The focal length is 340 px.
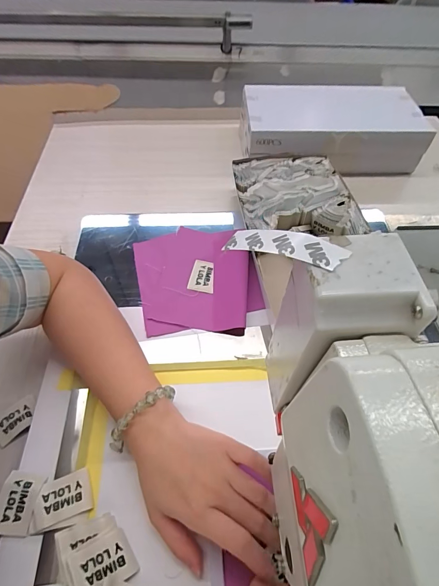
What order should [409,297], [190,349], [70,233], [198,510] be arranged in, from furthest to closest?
[70,233]
[190,349]
[198,510]
[409,297]

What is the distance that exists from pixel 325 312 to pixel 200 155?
570 millimetres

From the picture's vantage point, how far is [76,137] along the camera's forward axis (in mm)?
653

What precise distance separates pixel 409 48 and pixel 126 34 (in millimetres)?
839

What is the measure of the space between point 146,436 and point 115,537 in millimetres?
81

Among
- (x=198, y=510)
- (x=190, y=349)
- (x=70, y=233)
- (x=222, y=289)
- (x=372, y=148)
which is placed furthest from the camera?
(x=372, y=148)

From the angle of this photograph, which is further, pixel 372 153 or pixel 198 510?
pixel 372 153

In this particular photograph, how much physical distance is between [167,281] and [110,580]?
11.61 inches

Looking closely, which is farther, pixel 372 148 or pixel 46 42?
pixel 46 42

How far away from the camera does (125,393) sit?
0.323m

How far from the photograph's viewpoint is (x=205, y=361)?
0.376 m

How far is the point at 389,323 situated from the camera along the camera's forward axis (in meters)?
0.133

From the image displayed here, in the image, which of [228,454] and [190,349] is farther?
[190,349]

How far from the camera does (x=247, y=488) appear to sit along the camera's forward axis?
0.888 ft

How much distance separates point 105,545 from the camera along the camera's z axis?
272mm

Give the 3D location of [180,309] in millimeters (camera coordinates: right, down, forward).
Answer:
(-48, 20, 413)

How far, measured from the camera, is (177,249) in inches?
18.39

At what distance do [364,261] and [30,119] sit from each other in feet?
2.941

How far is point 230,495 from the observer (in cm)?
26.7

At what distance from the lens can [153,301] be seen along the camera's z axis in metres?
0.419

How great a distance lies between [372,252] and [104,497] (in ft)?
1.006

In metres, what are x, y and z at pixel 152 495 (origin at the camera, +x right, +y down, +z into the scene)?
(-0.055, 0.167, 0.277)

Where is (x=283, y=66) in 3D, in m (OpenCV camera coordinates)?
(0.189, -0.669, 0.995)
